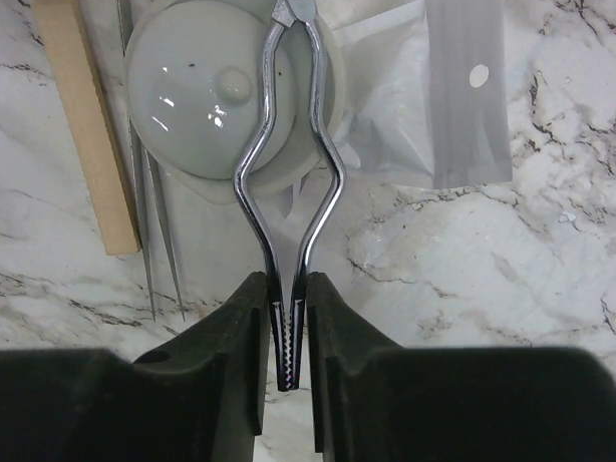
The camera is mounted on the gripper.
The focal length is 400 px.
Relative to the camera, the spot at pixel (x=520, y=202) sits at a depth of 16.4 centimeters.
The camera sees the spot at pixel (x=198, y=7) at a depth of 10.9 centimeters.
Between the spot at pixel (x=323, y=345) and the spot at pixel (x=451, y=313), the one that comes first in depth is the spot at pixel (x=323, y=345).
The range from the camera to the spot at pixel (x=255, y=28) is 11.3 centimeters.
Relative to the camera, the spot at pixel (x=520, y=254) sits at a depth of 17.3 centimeters.
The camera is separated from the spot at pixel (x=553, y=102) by 14.9 centimeters.
